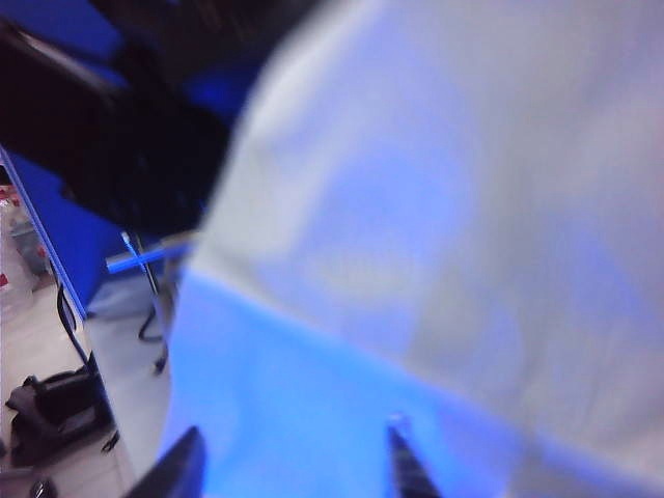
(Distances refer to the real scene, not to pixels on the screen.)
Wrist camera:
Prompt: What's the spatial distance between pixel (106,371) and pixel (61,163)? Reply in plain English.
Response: Measured point to point, pixel (106,371) and pixel (61,163) are 0.345 meters apart.

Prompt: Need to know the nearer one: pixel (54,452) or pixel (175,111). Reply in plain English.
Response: Out of pixel (54,452) and pixel (175,111), closest to the camera is pixel (175,111).

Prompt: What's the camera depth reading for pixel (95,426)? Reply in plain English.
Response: As far as I can tell, pixel (95,426) is 1.634 meters from the camera.

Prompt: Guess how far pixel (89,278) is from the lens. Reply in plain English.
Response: In camera coordinates, pixel (89,278) has a depth of 0.594 meters.

